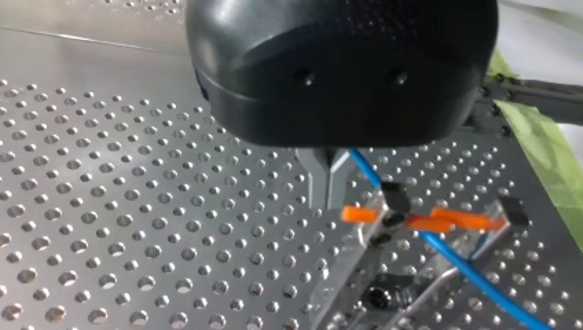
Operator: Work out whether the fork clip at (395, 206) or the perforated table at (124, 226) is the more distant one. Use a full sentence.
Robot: Comparing the perforated table at (124, 226) and the fork clip at (395, 206), the more distant object is the perforated table.
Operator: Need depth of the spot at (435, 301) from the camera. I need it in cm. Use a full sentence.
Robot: Measured from the camera, the spot at (435, 301) is 10.9 cm away.
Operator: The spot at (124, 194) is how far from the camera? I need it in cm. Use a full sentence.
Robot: The distance from the camera to the spot at (124, 194) is 26.5 cm.
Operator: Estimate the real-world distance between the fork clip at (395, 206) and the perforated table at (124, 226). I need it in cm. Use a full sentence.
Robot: The 3D distance between the fork clip at (395, 206) and the perforated table at (124, 226) comes to 21.3 cm.
